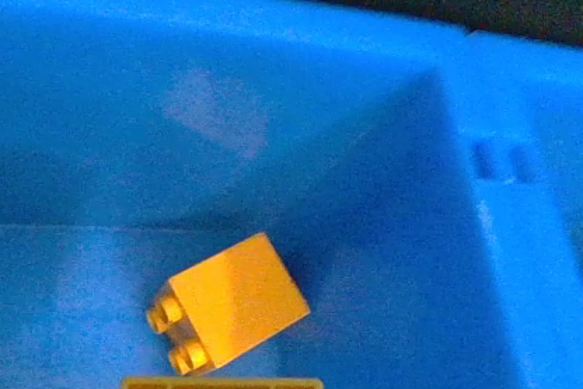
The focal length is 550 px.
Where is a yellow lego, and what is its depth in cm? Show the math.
Position in the image: (231, 301)
Edge pixels: (169, 338), (285, 269)
Size in pixels = √((285 − 169)² + (338 − 269)²) = 135 px
True size ≈ 4.6 cm
Distance from the camera = focal length × true size ÷ size in pixels = 550 × 4.6 ÷ 135 = 18.7 cm
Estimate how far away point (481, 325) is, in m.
0.114
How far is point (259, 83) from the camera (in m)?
0.126
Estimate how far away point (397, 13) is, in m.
0.275
